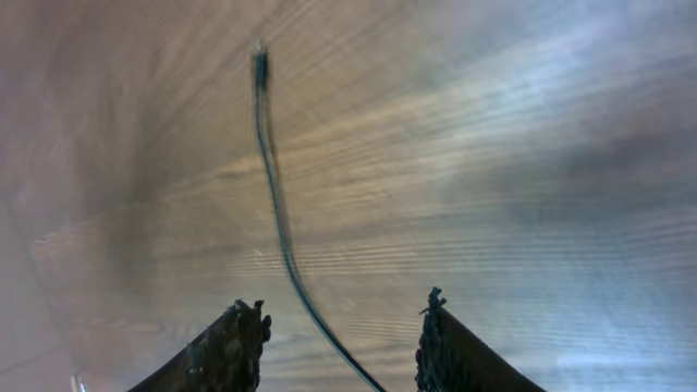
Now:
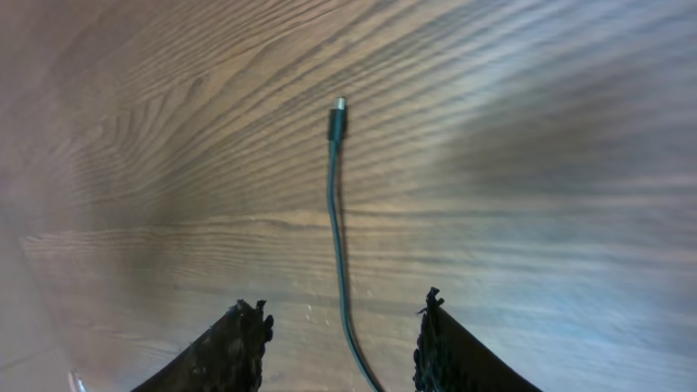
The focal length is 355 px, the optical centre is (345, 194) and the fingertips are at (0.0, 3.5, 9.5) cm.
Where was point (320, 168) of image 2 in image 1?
[250, 115]
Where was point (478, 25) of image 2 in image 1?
out of view
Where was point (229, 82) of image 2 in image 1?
[181, 52]
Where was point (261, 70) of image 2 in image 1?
[204, 35]
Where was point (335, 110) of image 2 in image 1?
[256, 53]
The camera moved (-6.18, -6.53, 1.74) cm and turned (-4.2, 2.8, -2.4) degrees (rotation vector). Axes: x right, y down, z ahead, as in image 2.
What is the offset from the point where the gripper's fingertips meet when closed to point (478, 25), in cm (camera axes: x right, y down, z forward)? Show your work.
Match in image 1: out of view, so can't triangulate
Depth by eye: about 17.3 cm
Right of the camera = (x - centre x) * depth / focal length = (478 - 345) * 17.3 / 355 = 6.5 cm
Down from the camera = (y - centre y) * depth / focal length = (25 - 194) * 17.3 / 355 = -8.2 cm
Offset = (right, down, depth) - fingertips = (6.5, -8.2, 17.3) - (0.0, 3.5, 9.5) = (6.5, -11.7, 7.8) cm
Would the fingertips close on that exact spot? no
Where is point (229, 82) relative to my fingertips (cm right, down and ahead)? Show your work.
Match in image 1: (181, 52)
Lens distortion: small
Corrected for the turn = (181, 52) rotated by (4.2, -2.8, 2.4) degrees = (160, 9)
Disparity in y = 9 - 82 = -73 px
Pixels from centre = 9 - 194 = -185 px
Depth = (focal length * move down - pixels from centre * move ahead) / disparity = (355 * (-6.53) - (-185) * 1.74) / (-73) = (-2318.15 - (-321.9)) / (-73) = -1996.25 / (-73) = 27.3 cm
Right of the camera = (x - centre x) * depth / focal length = (229 - 345) * 27.3 / 355 = -8.9 cm
Down from the camera = (y - centre y) * depth / focal length = (82 - 194) * 27.3 / 355 = -8.6 cm
Offset = (right, down, depth) - fingertips = (-8.9, -8.6, 27.3) - (0.0, 3.5, 9.5) = (-8.9, -12.1, 17.8) cm
Would the fingertips close on that exact spot? no
